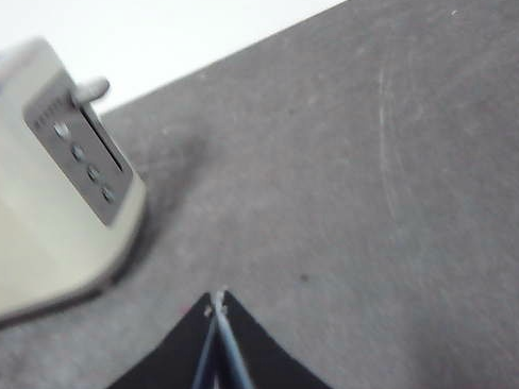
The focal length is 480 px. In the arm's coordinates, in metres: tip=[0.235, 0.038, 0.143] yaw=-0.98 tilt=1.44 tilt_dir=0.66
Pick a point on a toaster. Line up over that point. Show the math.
Toaster: at (6, 207)
Where the gripper would land: below the image
Error right in the image ≈ -0.172 m
Error up in the image ≈ 0.208 m
Image right, in the arm's axes = (cos(yaw), sin(yaw)) = (cos(-0.98), sin(-0.98)) = (0.557, -0.830)
Image up, in the arm's axes = (-sin(yaw), cos(yaw)) = (0.830, 0.557)
Move = error right * image right + error up * image up = -0.172 * (0.557, -0.830) + 0.208 * (0.830, 0.557) = (0.077, 0.259) m
New position = tip + move = (0.235, 0.038) + (0.077, 0.259) = (0.312, 0.297) m
Distance to move = sqrt(0.077^2 + 0.259^2) = 0.270 m
Lined up before the move (within 0.02 m)? 0.270 >= 0.02, so no
